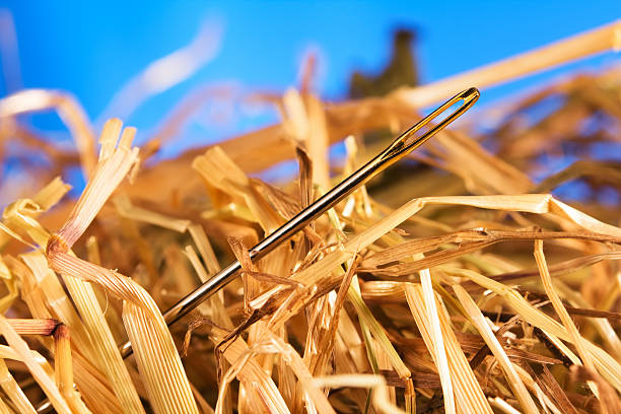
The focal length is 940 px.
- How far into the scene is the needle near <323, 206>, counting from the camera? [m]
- 0.089 meters
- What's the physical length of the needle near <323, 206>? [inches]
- 2.0 inches
